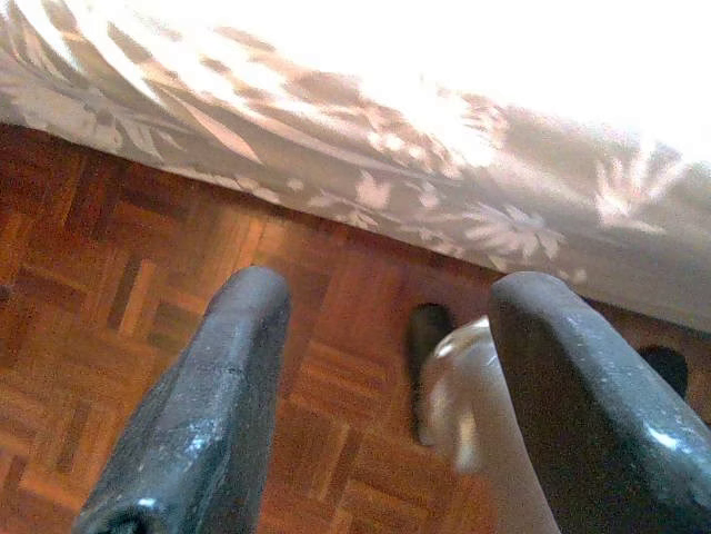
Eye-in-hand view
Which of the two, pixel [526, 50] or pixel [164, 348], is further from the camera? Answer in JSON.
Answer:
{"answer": "pixel [164, 348]"}
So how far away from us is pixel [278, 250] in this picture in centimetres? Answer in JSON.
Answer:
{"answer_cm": 70.5}
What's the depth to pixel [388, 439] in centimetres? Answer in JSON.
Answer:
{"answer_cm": 68.2}
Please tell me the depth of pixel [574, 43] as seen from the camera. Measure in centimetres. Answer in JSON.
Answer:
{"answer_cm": 23.9}
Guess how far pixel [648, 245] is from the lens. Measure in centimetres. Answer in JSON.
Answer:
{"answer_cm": 26.4}
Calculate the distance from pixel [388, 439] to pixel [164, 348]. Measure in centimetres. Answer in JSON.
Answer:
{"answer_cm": 38.7}
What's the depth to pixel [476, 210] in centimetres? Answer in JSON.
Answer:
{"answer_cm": 29.5}
